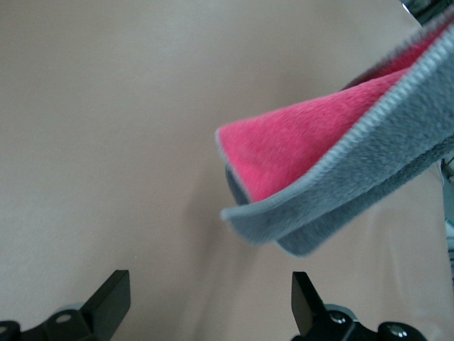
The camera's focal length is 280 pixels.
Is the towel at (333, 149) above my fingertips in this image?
Yes.
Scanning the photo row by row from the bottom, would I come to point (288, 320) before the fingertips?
Yes.
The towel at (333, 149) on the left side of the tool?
no
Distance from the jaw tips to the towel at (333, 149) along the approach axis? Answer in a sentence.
The gripper's remaining advance to be level with the towel at (333, 149) is 21mm.
